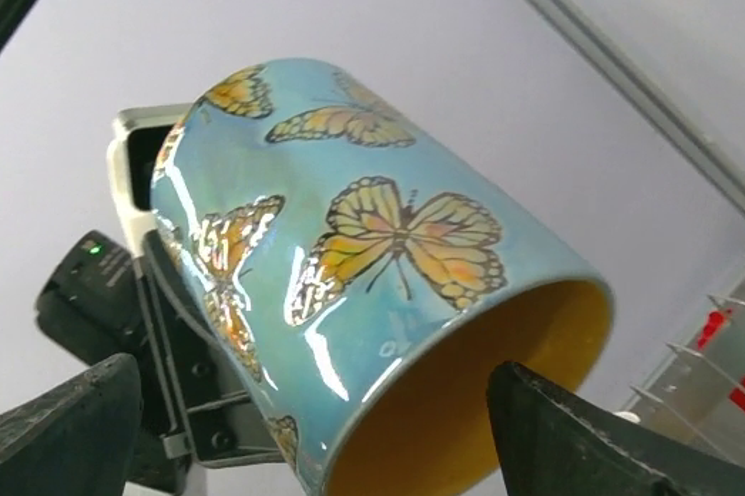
In the left-right direction, how far is the light blue mug from the fingers? In meters, please.
0.013 m to the right
